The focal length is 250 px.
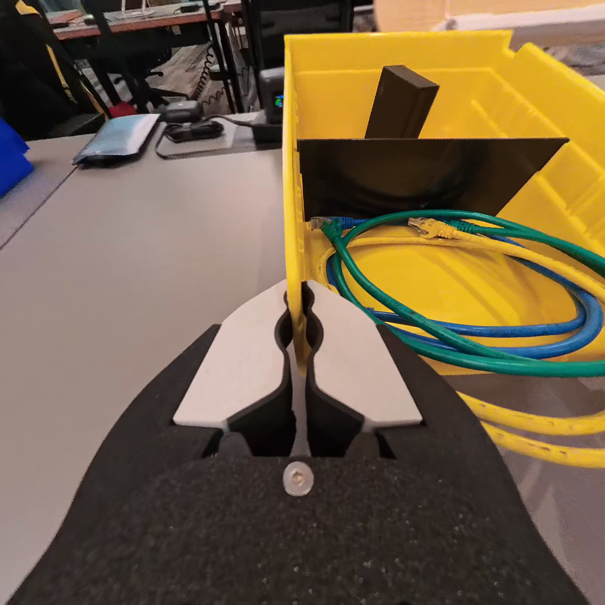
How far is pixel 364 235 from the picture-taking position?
238 millimetres

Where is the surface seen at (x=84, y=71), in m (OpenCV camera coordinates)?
(-1.967, -2.089, 2.295)

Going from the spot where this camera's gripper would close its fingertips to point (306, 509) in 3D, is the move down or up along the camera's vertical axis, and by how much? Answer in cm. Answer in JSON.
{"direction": "down", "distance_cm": 4.7}

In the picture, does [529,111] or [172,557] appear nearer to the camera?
[172,557]

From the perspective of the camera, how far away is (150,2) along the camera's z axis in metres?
1.766

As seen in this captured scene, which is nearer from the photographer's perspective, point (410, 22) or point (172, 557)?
point (172, 557)

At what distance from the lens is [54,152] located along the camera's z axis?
51.0 centimetres

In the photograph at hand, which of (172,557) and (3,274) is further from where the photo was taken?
(3,274)

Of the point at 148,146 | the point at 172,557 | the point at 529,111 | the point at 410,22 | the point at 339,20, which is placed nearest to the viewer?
the point at 172,557

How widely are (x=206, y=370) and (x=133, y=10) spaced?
2858mm

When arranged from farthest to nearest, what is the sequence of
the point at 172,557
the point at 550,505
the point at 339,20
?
1. the point at 339,20
2. the point at 550,505
3. the point at 172,557

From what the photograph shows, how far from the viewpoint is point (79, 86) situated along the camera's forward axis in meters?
0.845

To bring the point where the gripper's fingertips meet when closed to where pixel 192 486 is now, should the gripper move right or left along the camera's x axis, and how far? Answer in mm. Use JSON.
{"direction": "left", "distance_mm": 19}

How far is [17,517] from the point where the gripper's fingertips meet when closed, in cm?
23.1

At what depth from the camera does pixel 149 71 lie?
7.217 feet

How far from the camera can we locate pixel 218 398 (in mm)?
68

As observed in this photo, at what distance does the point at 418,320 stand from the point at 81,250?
385 millimetres

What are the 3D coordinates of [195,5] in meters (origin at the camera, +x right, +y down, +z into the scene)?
(-0.676, -1.877, 1.603)

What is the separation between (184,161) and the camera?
0.427 metres

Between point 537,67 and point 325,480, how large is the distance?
33.4 centimetres

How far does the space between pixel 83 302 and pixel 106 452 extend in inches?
10.88

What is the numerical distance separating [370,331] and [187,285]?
0.748ft

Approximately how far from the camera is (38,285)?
28.2 cm

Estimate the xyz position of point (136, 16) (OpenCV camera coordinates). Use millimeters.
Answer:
(-1065, -1841, 1632)

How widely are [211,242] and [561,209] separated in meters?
0.319

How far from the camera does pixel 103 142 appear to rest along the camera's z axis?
1.482 ft

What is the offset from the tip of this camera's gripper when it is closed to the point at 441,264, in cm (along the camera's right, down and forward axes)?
(12.3, -2.3, 7.9)
